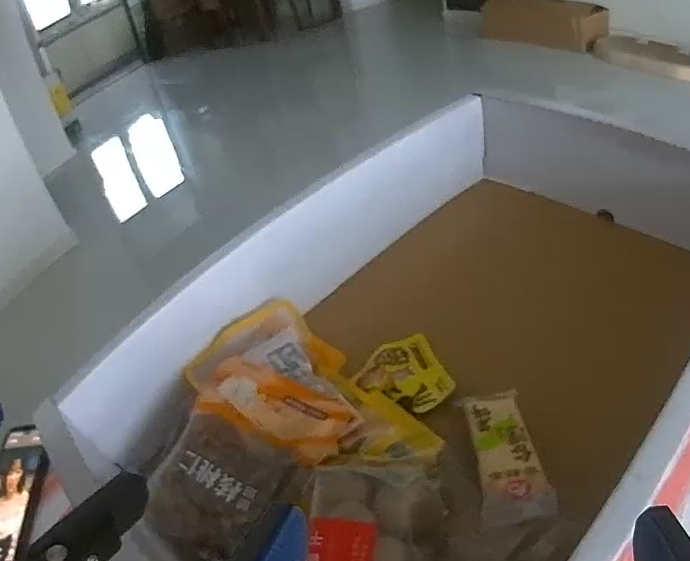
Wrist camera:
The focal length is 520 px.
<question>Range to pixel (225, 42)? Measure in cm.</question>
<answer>404.0 cm.</answer>
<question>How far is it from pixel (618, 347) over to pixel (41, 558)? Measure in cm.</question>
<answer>37.8 cm.</answer>
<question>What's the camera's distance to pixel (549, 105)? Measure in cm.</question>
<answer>44.9 cm.</answer>
